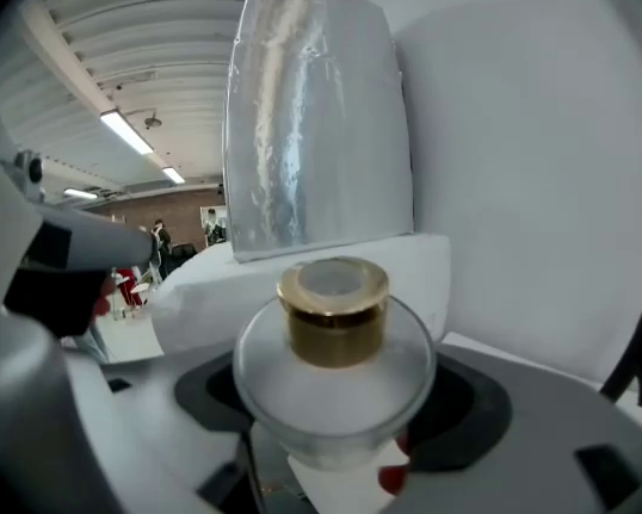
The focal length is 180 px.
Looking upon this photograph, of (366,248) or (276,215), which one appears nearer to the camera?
(276,215)

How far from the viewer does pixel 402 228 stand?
13.44 inches

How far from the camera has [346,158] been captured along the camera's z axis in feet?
0.85

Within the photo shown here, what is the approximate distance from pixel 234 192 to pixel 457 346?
477mm

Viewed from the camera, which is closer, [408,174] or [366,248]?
[366,248]

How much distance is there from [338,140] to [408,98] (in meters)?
0.29

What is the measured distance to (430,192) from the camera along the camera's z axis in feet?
1.15

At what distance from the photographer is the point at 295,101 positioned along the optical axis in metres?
0.21

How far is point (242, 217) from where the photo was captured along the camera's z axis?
214 mm

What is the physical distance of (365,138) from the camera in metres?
0.27

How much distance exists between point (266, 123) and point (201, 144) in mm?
3834

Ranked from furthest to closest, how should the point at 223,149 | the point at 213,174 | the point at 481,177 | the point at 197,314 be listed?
1. the point at 213,174
2. the point at 481,177
3. the point at 223,149
4. the point at 197,314

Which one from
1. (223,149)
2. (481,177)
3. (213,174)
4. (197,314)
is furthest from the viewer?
(213,174)

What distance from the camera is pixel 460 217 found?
307 mm

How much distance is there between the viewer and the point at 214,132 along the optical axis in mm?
2403

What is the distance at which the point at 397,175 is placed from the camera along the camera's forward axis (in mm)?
313

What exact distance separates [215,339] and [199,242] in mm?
5416

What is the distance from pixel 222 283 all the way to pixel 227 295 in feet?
0.04

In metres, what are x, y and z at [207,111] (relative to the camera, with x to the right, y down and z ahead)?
(-1.568, -1.922, 1.797)

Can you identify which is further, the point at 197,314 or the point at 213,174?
the point at 213,174

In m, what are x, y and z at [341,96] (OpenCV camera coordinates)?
(0.031, -0.268, 0.236)

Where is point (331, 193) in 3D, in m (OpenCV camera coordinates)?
(0.015, -0.095, 0.260)

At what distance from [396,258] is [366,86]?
0.32m
